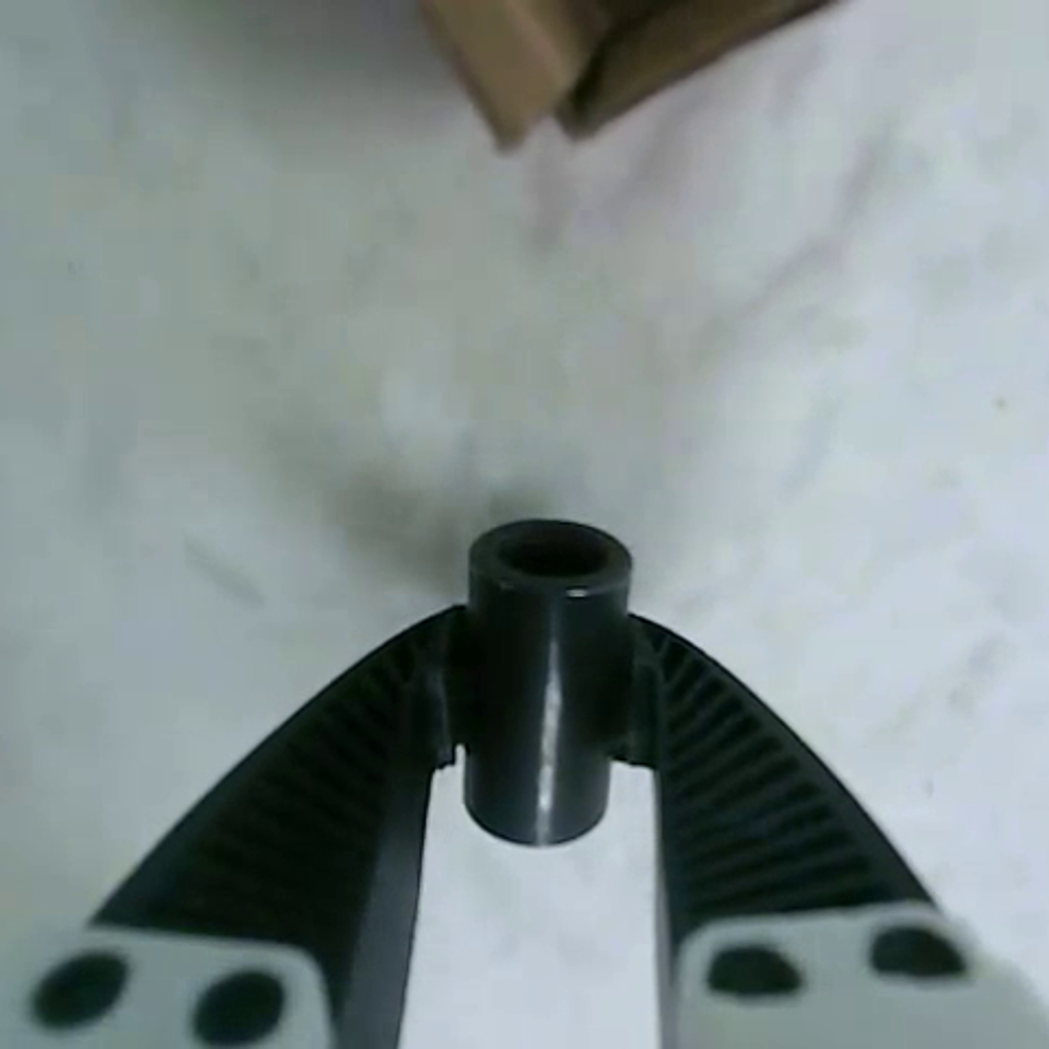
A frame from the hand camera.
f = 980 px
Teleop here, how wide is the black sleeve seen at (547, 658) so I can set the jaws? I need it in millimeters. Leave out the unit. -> 21
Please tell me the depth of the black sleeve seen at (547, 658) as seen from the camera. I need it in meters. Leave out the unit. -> 0.115
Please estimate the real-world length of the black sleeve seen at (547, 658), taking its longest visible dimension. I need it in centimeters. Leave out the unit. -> 4.1
